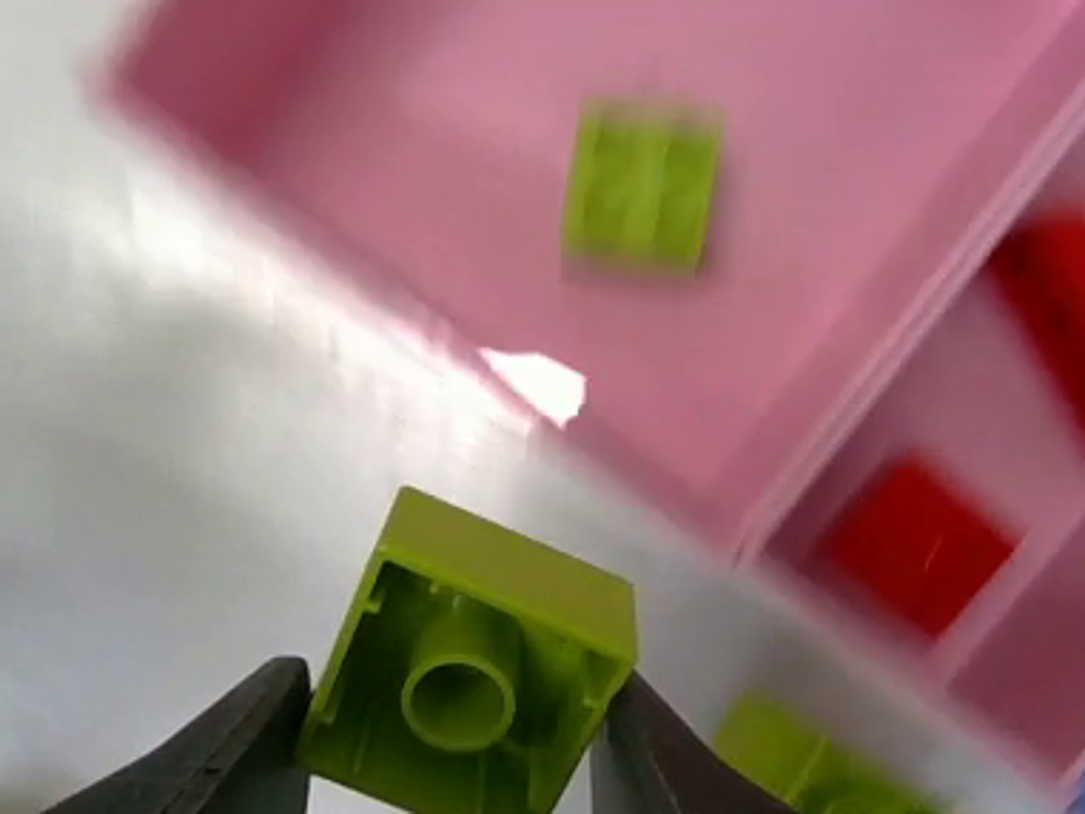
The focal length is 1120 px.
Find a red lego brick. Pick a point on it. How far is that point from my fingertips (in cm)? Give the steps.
Where the fingertips would meet: pixel (448, 688), depth ≈ 14.9 cm
Red lego brick: pixel (912, 539), depth ≈ 24.7 cm
Ahead = object depth - fingertip depth = 24.7 - 14.9 = 9.8 cm
Right of the fingertips ≈ 9.9 cm
Down from the fingertips ≈ -2.0 cm
Total distance = √(ahead² + right² + down²) = √(9.8² + 9.9² + (-2.0)²) = 14.1 cm
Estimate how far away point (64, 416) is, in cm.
27.9
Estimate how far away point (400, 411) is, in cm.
27.2
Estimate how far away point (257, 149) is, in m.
0.266
